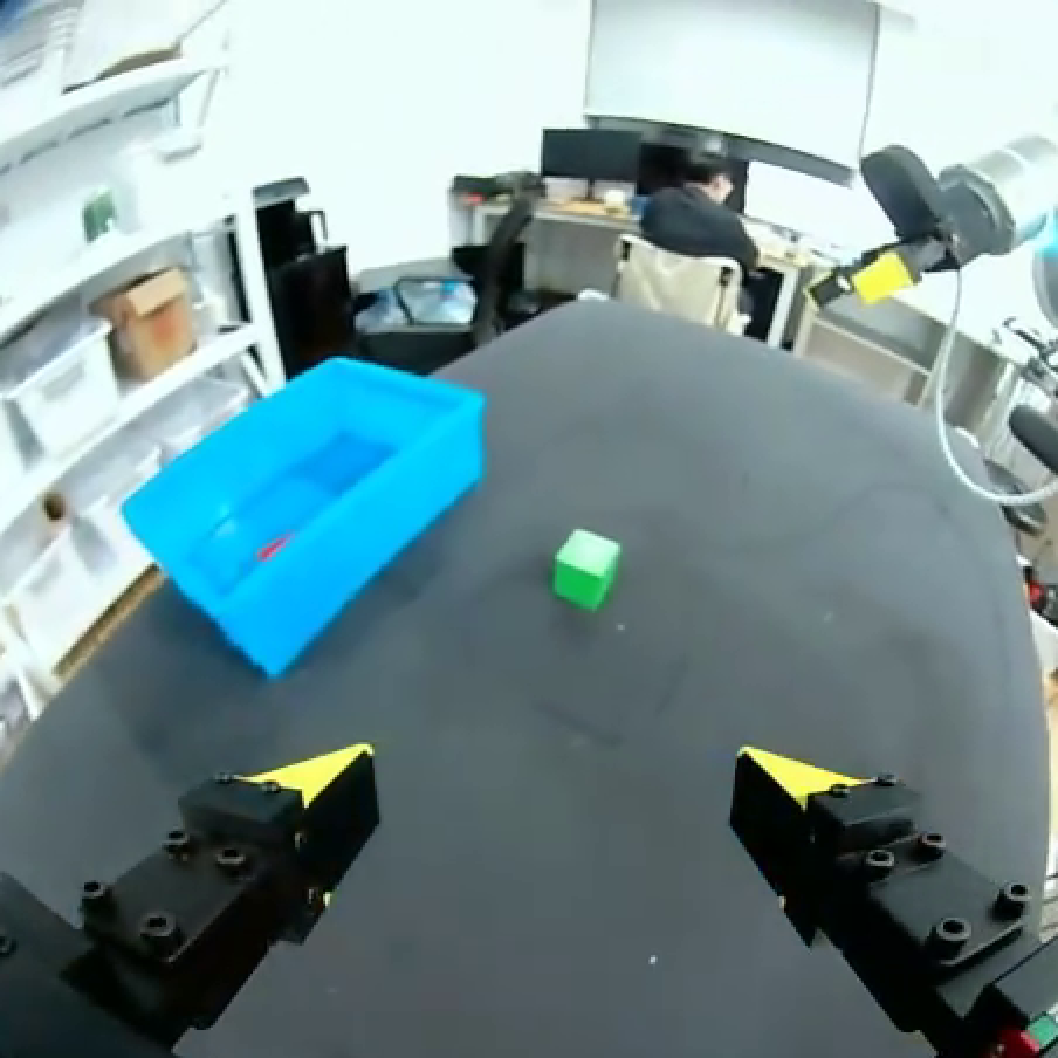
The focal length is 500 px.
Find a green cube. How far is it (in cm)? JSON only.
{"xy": [588, 555], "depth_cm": 28.9}
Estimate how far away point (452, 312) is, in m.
1.68
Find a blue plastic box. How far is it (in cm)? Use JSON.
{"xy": [270, 525], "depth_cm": 32.9}
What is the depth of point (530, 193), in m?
2.10
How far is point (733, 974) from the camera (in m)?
0.16
